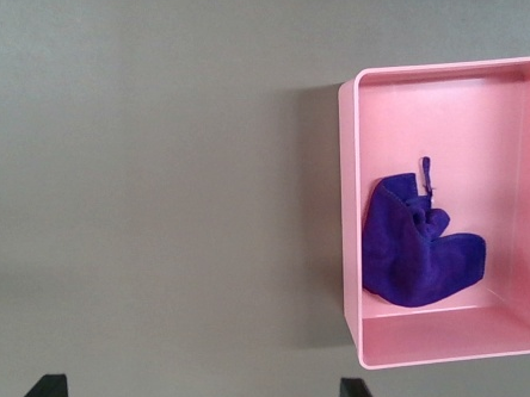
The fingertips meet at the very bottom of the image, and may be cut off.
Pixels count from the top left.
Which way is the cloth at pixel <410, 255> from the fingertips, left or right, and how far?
Right by 219 mm
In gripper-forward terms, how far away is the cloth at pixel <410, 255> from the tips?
386 mm
